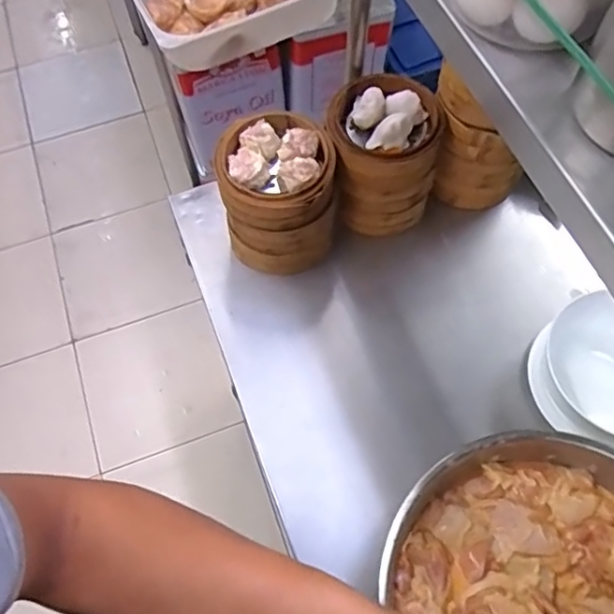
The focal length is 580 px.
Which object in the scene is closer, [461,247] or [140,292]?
[461,247]

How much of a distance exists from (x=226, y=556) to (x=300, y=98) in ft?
3.97

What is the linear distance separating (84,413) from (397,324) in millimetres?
1251

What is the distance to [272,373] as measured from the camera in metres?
0.76

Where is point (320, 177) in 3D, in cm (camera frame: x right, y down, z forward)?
(1.6, -15.4, 68.7)

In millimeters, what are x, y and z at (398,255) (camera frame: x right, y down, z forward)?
(131, -73, 832)

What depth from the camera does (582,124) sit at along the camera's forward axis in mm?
406

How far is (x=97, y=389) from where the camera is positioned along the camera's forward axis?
173.6cm

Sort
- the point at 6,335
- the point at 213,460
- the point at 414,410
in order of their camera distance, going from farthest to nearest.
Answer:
the point at 6,335 > the point at 213,460 > the point at 414,410

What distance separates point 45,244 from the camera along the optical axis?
1.94 meters

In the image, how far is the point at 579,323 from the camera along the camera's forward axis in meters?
0.72

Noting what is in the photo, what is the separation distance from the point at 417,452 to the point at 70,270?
1475 mm

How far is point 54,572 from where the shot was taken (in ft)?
1.33

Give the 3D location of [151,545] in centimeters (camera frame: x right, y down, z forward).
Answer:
(-11.5, 17.6, 42.8)

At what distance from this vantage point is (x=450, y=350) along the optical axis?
0.78 m

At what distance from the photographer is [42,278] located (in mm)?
1871

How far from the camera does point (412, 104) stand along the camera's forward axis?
72.9 cm

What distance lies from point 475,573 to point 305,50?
112.1 cm

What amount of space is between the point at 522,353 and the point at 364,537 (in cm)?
31.8

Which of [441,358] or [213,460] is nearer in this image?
[441,358]

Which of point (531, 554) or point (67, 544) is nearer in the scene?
point (67, 544)

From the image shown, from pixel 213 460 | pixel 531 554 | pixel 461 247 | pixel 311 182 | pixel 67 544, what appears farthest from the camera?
pixel 213 460

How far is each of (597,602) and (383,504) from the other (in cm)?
24.1
